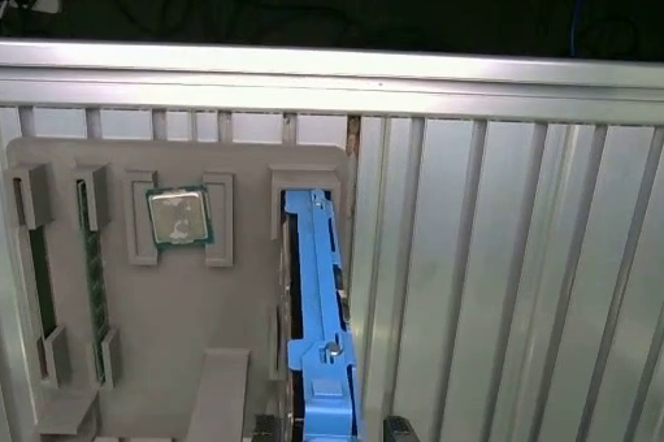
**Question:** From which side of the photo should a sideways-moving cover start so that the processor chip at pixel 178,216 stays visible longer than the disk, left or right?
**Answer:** Right

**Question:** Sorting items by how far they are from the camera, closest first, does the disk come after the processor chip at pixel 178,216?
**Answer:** No

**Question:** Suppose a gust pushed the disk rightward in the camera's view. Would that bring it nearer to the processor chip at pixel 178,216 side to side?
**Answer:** No

